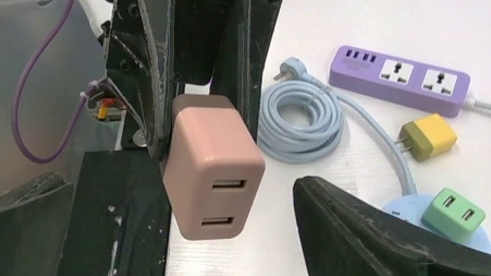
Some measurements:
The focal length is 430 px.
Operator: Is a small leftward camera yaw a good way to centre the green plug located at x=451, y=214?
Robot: no
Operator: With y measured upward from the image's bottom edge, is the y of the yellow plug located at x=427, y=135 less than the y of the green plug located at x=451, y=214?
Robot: no
